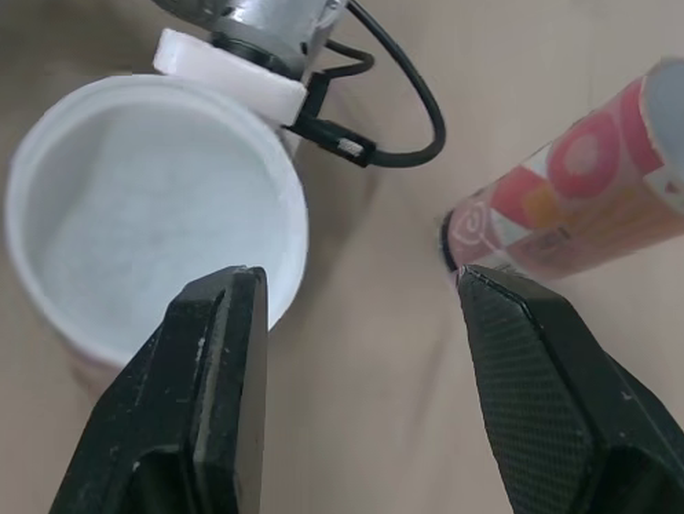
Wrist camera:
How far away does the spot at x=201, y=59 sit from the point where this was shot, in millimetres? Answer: I'd estimate 166mm.
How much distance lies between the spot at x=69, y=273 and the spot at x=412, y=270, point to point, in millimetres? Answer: That's roughly 204mm.
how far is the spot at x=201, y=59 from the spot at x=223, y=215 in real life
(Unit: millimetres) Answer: About 62mm apart.
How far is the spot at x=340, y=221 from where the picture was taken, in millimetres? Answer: That's 292mm.
